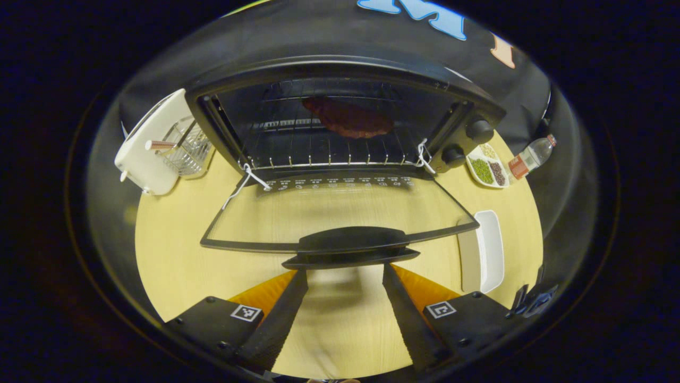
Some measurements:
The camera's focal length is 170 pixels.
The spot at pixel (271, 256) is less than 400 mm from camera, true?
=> yes
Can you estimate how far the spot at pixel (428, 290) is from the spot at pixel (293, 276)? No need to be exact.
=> approximately 103 mm
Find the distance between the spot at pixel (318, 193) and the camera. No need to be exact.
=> approximately 234 mm
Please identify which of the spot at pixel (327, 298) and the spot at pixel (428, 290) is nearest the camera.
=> the spot at pixel (428, 290)
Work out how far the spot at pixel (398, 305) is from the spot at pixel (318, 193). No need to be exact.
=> approximately 184 mm
